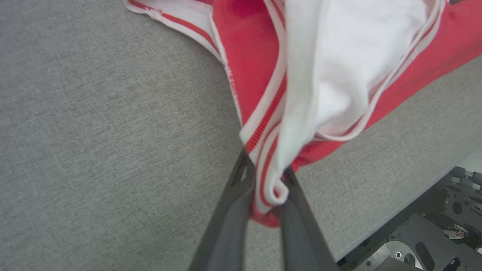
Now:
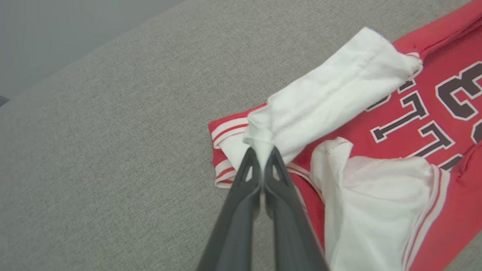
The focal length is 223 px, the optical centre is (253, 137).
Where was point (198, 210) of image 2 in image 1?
[98, 33]
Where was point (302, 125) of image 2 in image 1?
out of view
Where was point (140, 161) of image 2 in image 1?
out of view
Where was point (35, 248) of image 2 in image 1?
out of view
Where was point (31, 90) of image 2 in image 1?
out of view
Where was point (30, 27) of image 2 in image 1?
out of view
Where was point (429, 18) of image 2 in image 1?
out of view
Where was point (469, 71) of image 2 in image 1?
out of view
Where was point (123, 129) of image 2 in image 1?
out of view
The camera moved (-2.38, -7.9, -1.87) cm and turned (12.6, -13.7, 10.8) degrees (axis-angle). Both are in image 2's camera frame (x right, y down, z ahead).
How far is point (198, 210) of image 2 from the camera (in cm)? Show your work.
Match in image 1: (98, 33)
Lens distortion: small
With the camera's turn undone = (98, 33) rotated by (-12.6, 13.7, -10.8) degrees = (164, 117)
Shift in y = 117 - 210 = -93 px
Pixels from centre = 117 - 137 = -20 px
Depth = (focal length * move down - pixels from centre * move ahead) / shift = (223 * (-7.9) - (-20) * (-1.87)) / (-93) = (-1761.7 - 37.4) / (-93) = -1799.1 / (-93) = 19.3 cm
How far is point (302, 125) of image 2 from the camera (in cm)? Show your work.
Match in image 1: out of view, so can't triangulate
Depth ~ 13.9 cm
